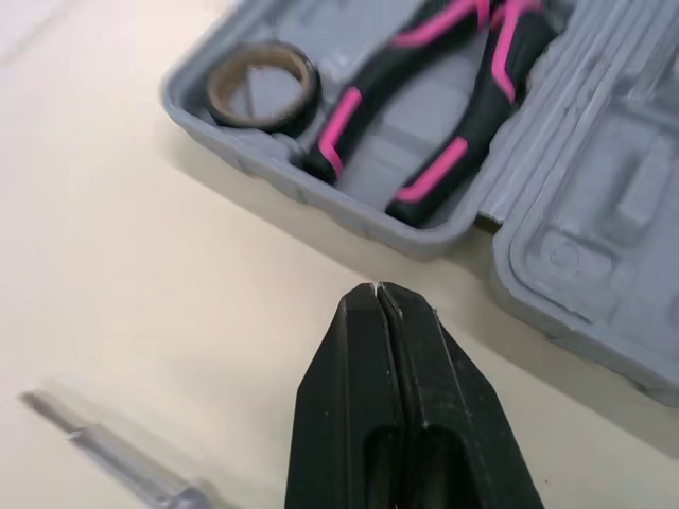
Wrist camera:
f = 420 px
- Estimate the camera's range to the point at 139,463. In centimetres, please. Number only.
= 12.6
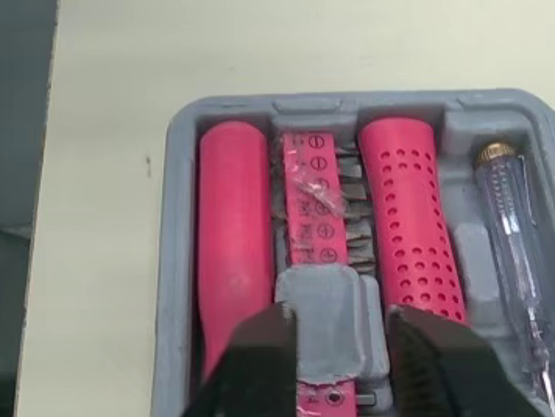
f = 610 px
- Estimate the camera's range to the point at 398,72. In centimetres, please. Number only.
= 22.9
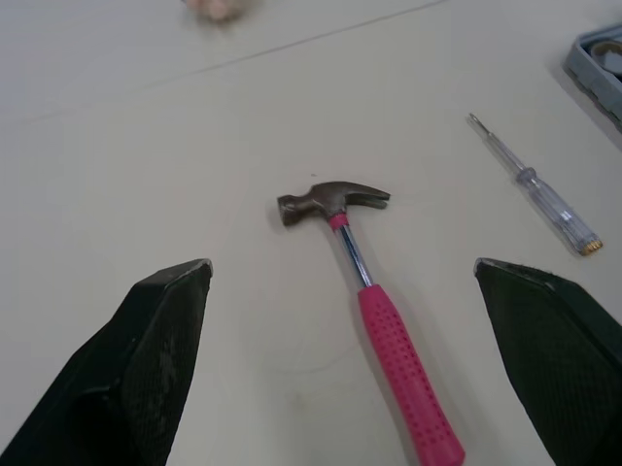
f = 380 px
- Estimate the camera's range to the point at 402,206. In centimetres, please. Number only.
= 27.2
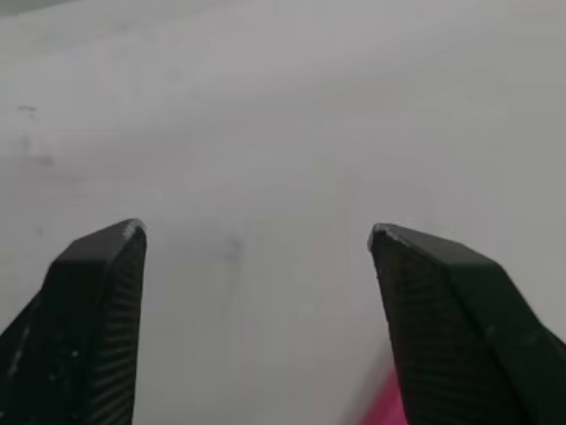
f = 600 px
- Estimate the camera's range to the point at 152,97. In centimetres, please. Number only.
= 20.8
